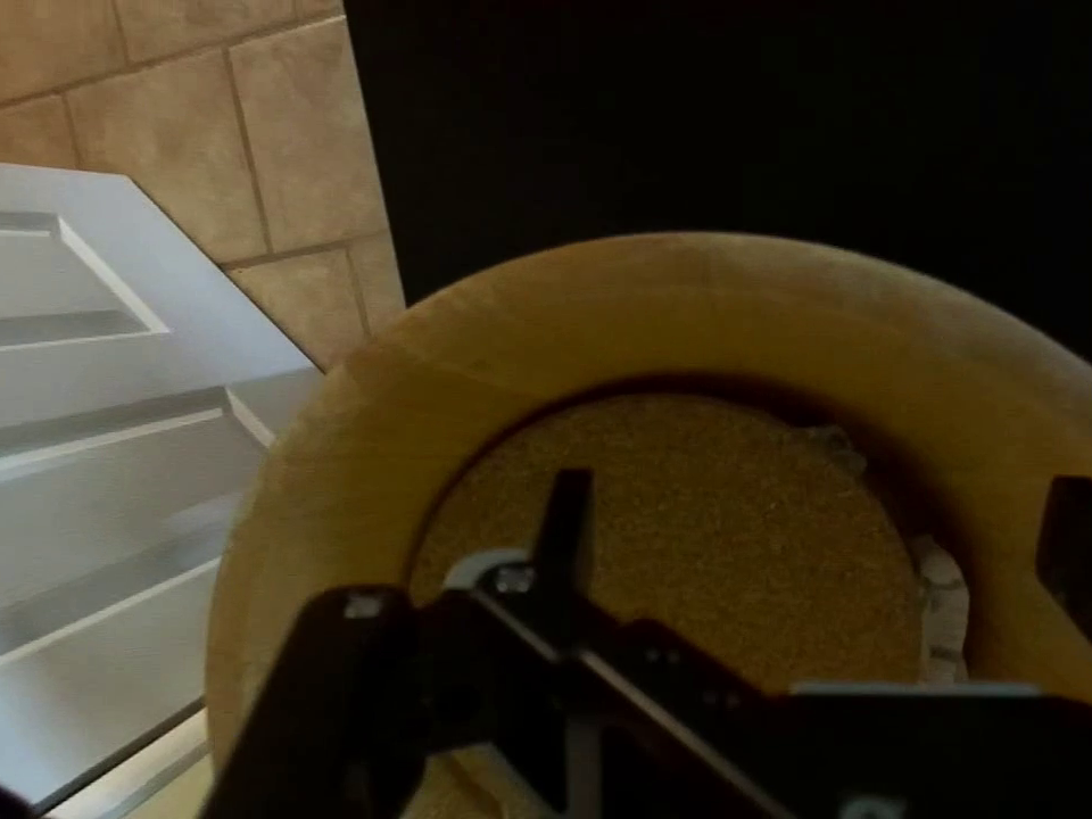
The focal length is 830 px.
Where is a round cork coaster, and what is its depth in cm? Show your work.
Position in the image: (750, 553)
Opposite edges: (466, 471), (917, 591)
Span in the image = √((917 − 466)² + (591 − 471)²) = 467 px
Physical span ≈ 16.1 cm
Distance = focal length × physical span ÷ span in the image = 830 × 16.1 ÷ 467 = 28.6 cm
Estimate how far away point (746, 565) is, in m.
0.29
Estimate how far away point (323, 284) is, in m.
1.25
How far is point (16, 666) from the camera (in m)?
0.67
